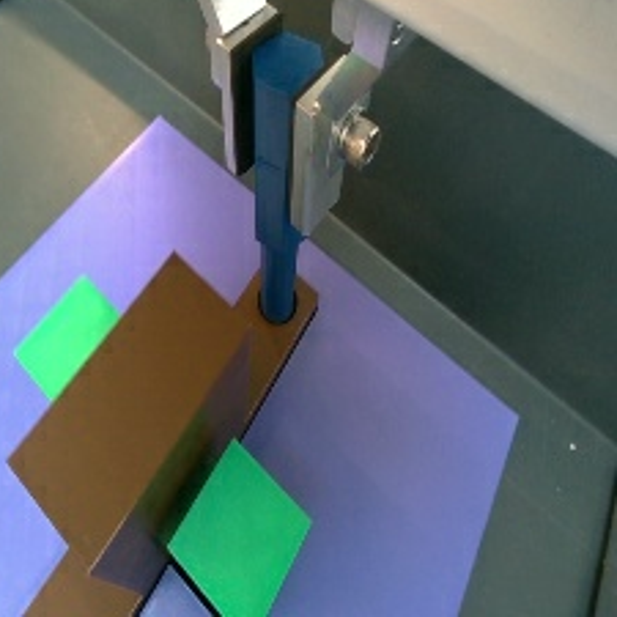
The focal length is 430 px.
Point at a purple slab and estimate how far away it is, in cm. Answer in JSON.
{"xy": [396, 453], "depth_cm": 18.8}
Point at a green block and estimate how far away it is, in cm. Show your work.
Position in the image: (242, 533)
Endpoints: (194, 507), (290, 565)
Size in pixels = √((290 - 194)² + (565 - 507)²) = 112 px
Real size ≈ 3.0 cm
Depth = focal length · real size / size in pixels = 430 · 3.0 / 112 = 11.5 cm
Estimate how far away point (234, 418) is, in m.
0.15
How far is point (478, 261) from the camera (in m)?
0.26
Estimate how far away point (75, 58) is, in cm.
35.9
